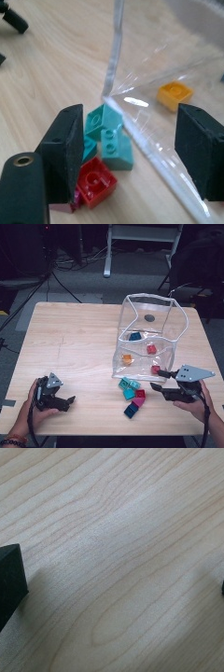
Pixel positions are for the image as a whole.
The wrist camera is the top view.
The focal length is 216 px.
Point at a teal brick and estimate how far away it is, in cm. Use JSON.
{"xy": [118, 148], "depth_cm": 20.5}
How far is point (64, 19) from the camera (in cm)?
42.9
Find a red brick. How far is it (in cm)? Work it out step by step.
Pixel: (95, 180)
Edge pixels: (80, 193), (108, 170)
Apparent size = √((108 - 80)² + (193 - 170)²) = 36 px
True size ≈ 3.1 cm
Distance from the camera = focal length × true size / apparent size = 216 × 3.1 / 36 = 18.6 cm
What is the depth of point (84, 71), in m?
0.323
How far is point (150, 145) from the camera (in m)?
0.236
